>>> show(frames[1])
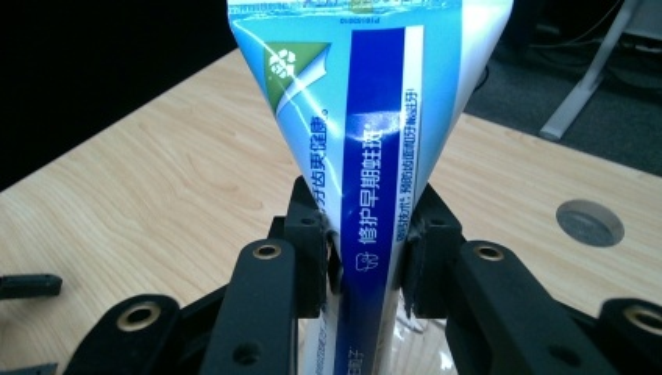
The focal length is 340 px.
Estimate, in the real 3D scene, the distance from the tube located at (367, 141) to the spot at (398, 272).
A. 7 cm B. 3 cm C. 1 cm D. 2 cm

B.

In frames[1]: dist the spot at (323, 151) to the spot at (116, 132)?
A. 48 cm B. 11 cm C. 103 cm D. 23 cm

A.

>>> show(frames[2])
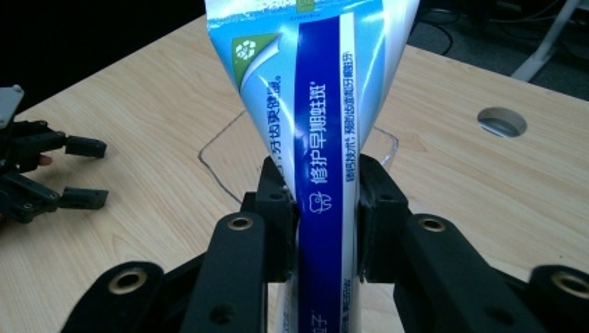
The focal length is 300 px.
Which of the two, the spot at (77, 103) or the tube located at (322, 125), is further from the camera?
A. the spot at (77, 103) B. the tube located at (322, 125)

A.

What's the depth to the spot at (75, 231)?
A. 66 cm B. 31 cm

B.

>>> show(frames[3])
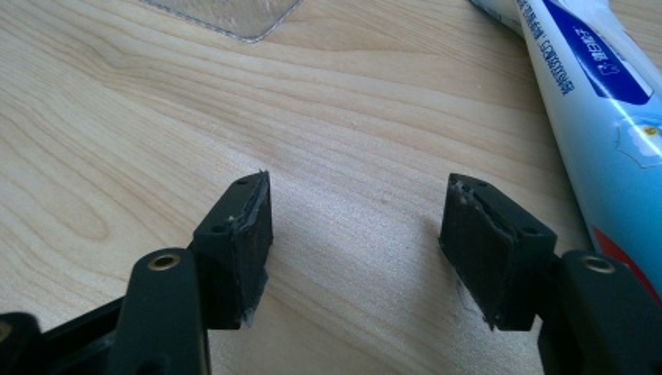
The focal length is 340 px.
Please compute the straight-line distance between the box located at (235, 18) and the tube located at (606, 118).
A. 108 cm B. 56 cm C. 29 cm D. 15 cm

D.

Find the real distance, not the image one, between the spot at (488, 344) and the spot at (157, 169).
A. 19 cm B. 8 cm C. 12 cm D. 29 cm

C.

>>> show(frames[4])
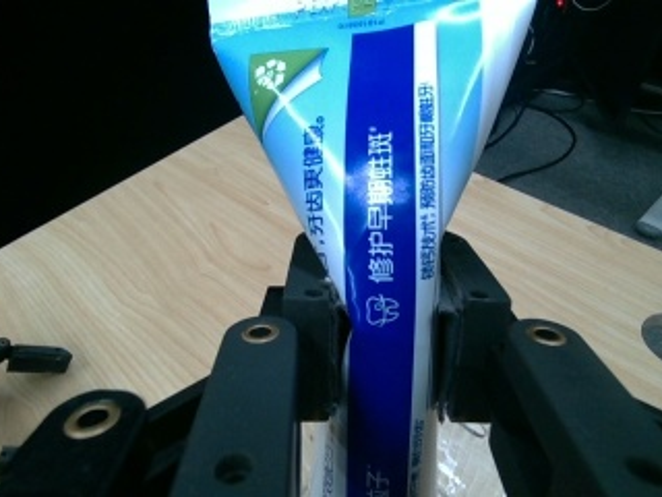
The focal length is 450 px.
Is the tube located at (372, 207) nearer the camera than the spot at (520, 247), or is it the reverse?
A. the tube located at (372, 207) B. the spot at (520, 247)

A.

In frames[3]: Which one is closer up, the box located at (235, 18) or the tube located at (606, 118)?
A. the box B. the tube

B.

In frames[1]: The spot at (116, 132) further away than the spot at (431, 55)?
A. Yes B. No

A.

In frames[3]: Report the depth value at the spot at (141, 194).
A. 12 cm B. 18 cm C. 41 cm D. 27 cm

A.

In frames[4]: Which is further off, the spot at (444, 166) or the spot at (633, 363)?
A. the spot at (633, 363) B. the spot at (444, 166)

A.

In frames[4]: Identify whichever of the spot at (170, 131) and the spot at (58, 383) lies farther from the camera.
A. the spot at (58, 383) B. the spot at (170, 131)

B.

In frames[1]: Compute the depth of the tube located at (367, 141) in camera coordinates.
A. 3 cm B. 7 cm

B.

